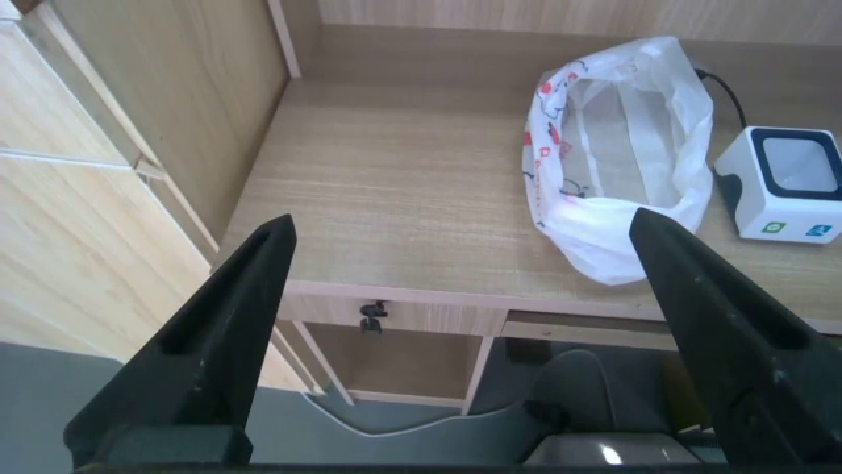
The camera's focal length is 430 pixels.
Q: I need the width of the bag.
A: Close to 20.5 centimeters.
